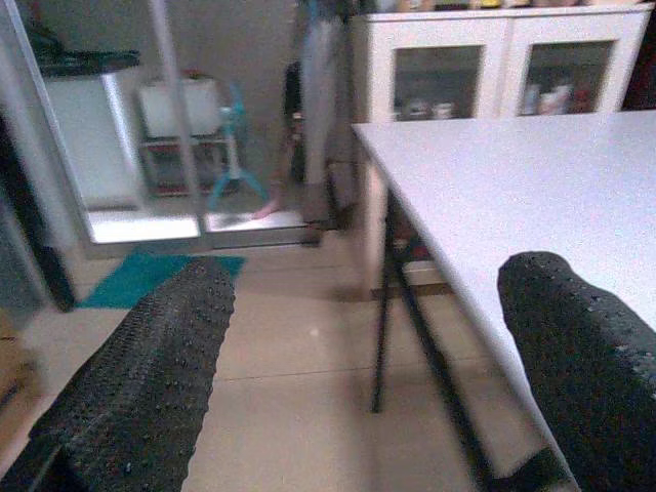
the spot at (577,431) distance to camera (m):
0.071
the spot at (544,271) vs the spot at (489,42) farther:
spot at (489,42)
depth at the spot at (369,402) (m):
1.020
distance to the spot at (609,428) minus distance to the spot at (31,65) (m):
-1.176
